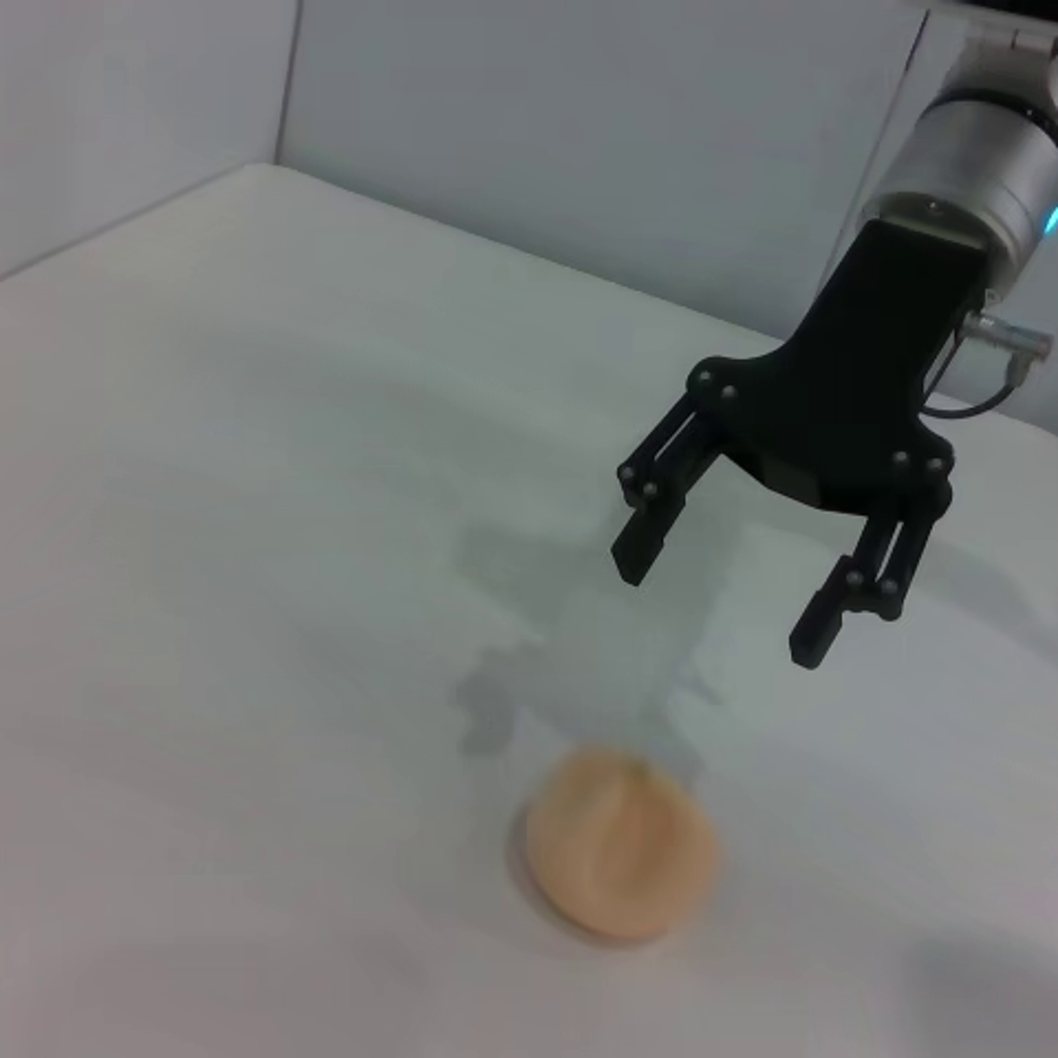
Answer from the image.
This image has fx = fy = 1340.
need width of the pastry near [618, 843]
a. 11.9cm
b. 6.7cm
b.
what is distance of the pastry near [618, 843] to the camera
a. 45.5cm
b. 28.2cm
a.
